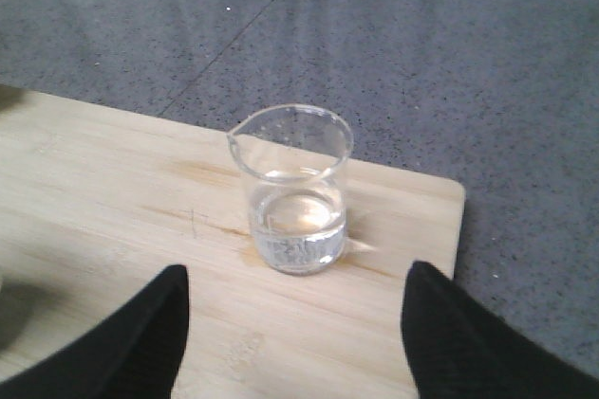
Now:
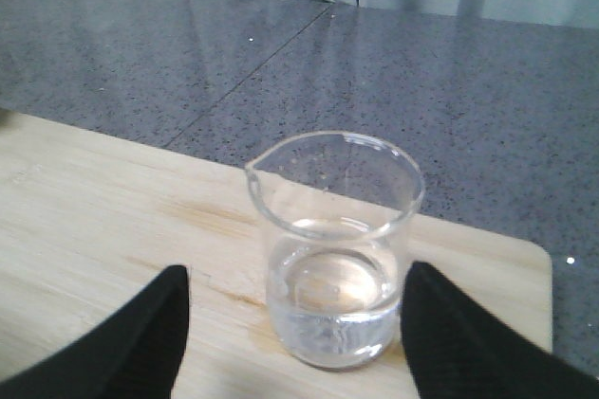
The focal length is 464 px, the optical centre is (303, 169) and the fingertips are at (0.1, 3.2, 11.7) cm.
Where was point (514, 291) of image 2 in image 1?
[434, 216]
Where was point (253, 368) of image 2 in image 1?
[243, 277]
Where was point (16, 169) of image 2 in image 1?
[39, 140]
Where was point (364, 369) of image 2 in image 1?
[321, 273]
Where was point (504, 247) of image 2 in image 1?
[431, 185]
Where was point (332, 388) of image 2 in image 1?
[299, 286]
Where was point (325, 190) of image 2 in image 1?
[288, 148]
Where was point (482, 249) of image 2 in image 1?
[414, 187]
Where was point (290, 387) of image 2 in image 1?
[269, 287]
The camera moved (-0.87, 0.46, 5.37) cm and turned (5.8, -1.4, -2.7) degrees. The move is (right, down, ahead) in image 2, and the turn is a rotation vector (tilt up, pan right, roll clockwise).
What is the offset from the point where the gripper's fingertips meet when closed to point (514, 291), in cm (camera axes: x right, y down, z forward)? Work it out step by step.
Same point in image 1: (434, 216)
Lens distortion: small
With the camera's turn undone = (434, 216) rotated by (-5.8, 1.4, 2.7) degrees = (445, 271)
Shift in x = 445 - 514 = -69 px
Pixels from centre = 445 - 303 = 142 px
Depth = (focal length × move right - pixels from centre × move ahead) / shift = (464 × (-0.87) - 142 × 5.37) / (-69) = (-403.68 - 762.54) / (-69) = -1166.22 / (-69) = 16.9 cm
Right of the camera = (x - centre x) × depth / focal length = (514 - 303) × 16.9 / 464 = 7.7 cm
Down from the camera = (y - centre y) × depth / focal length = (291 - 169) × 16.9 / 464 = 4.4 cm
From the fingertips = (right, down, depth) - fingertips = (7.7, 4.4, 16.9) - (0.1, 3.2, 11.7) = (7.6, 1.2, 5.2) cm
Between the fingers? no
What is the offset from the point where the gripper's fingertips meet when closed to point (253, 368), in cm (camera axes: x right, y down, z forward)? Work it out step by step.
Same point in image 1: (243, 277)
Lens distortion: small
With the camera's turn undone = (243, 277) rotated by (-5.8, 1.4, 2.7) degrees = (247, 325)
Shift in y = 325 - 368 = -43 px
Pixels from centre = 325 - 169 = 156 px
Depth = (focal length × move down - pixels from centre × move ahead) / shift = (464 × 0.46 - 156 × 5.37) / (-43) = (213.44 - 837.72) / (-43) = -624.28 / (-43) = 14.5 cm
Right of the camera = (x - centre x) × depth / focal length = (253 - 303) × 14.5 / 464 = -1.6 cm
Down from the camera = (y - centre y) × depth / focal length = (368 - 169) × 14.5 / 464 = 6.2 cm
From the fingertips = (right, down, depth) - fingertips = (-1.6, 6.2, 14.5) - (0.1, 3.2, 11.7) = (-1.7, 3.0, 2.8) cm
Between the fingers? no
